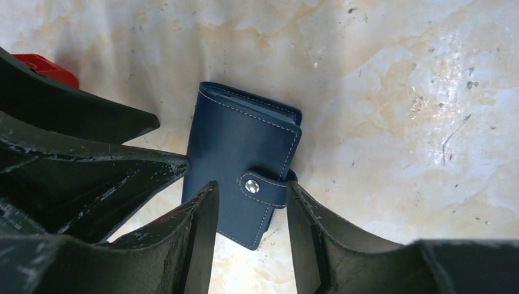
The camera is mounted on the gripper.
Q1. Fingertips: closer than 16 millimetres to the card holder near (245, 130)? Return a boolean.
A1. False

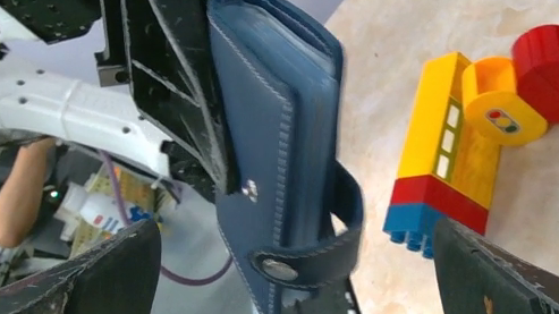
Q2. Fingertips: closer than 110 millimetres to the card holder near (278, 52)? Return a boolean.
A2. True

